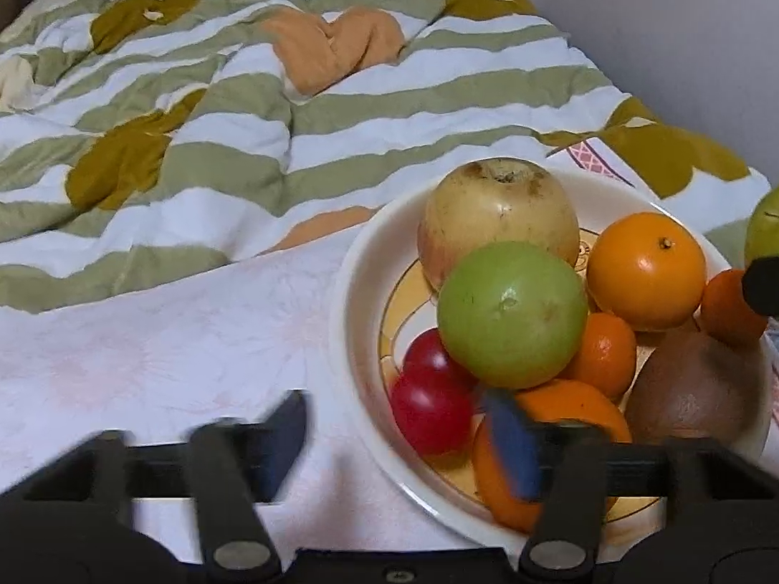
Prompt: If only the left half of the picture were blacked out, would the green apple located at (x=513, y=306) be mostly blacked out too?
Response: no

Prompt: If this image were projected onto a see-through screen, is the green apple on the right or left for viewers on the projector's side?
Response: right

